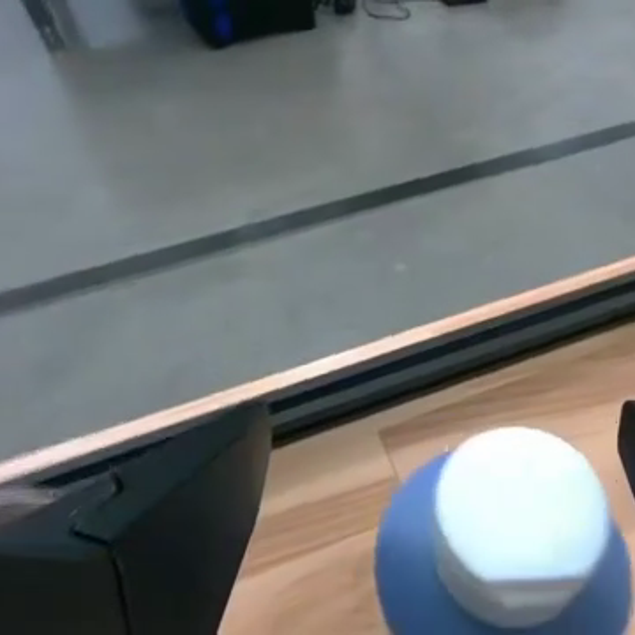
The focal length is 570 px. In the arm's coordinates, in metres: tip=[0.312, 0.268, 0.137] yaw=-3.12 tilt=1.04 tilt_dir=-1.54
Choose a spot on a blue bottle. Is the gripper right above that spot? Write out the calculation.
Blue bottle: pixel (503, 561)
Spot straight below the gripper: (446, 459)
Error right in the picture ≈ 0.006 m
Error up in the picture ≈ -0.029 m
Picture right, in the arm's axes = (cos(yaw), sin(yaw)) = (cos(-3.12), sin(-3.12)) = (-1.000, -0.022)
Picture up, in the arm's axes = (-sin(yaw), cos(yaw)) = (0.022, -1.000)
Move = error right * picture right + error up * picture up = 0.006 * (-1.000, -0.022) + (-0.029) * (0.022, -1.000) = (-0.007, 0.029) m
New position = tip + move = (0.312, 0.268) + (-0.007, 0.029) = (0.305, 0.297) m
Length of the move = sqrt((-0.007)^2 + 0.029^2) = 0.030 m
Lined up (within 0.02 m)? 0.030 >= 0.02, so no
